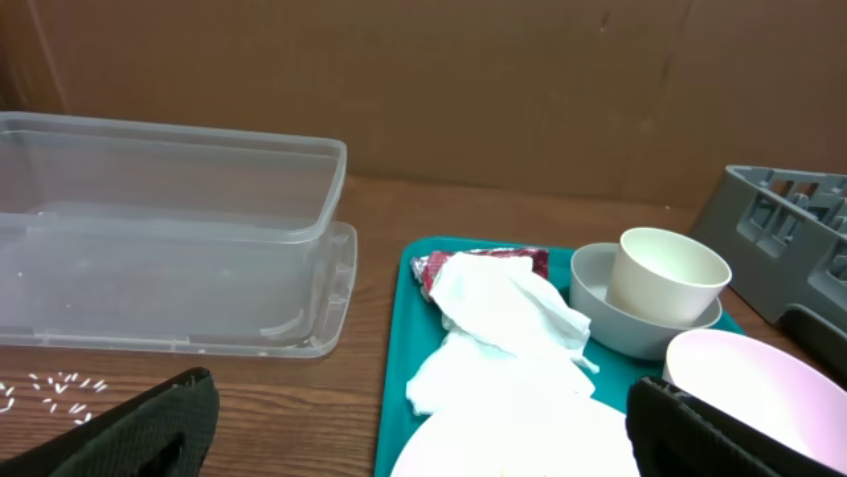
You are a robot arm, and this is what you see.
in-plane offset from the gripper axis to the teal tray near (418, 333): Left 5 millimeters, down 147 millimeters.
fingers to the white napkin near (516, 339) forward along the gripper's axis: 183 millimeters.
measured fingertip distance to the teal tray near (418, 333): 254 millimeters.
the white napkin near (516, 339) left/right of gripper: Right.
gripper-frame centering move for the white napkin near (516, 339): Right 68 millimeters, down 134 millimeters.
